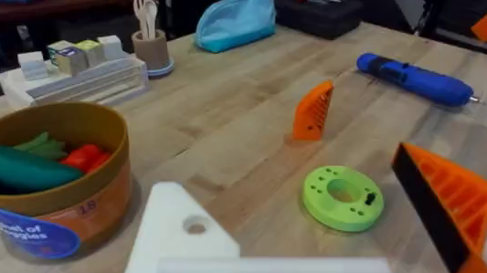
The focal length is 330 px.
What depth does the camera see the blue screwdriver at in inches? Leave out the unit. 23.2
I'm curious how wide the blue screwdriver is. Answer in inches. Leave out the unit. 1.8
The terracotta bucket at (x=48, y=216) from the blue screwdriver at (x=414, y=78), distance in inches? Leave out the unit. 23.3
